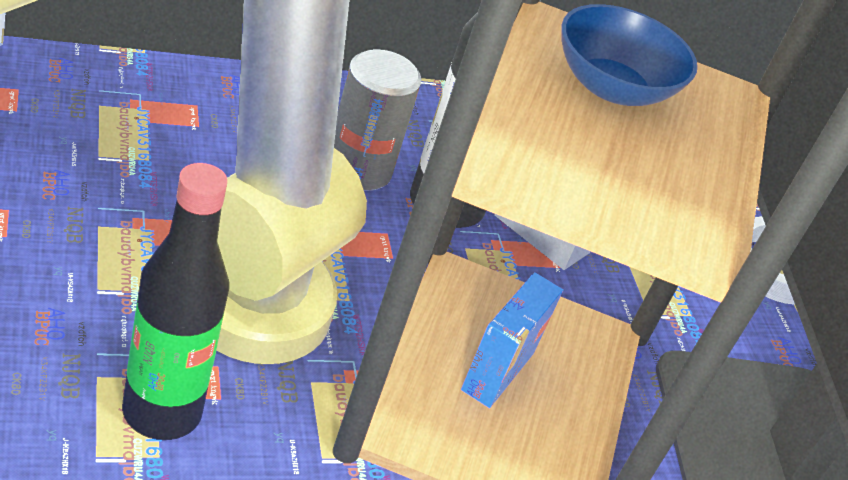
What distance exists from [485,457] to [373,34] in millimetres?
1895

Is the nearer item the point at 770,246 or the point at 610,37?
the point at 770,246

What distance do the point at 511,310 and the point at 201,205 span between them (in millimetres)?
295

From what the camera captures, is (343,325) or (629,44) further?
(343,325)

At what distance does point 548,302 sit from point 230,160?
0.350m

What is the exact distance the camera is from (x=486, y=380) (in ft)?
3.241

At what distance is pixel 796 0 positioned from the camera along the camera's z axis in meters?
3.399

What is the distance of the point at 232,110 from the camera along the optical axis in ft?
3.994

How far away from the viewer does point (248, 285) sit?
0.940 m

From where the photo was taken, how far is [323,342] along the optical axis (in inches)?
40.38

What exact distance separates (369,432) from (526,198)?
273 millimetres

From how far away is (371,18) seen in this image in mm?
2792

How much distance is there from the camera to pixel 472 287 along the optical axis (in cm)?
110.2

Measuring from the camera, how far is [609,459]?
996mm

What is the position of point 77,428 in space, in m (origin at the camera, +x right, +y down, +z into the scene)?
(-0.252, 0.137, 0.904)

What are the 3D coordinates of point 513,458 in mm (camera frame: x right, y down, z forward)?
(70, 171, 971)

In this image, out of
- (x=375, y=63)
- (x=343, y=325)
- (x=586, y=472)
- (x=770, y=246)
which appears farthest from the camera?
(x=375, y=63)

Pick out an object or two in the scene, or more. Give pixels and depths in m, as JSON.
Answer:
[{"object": "box", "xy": [511, 339], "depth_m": 0.952}, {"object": "bowl", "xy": [626, 55], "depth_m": 0.910}]
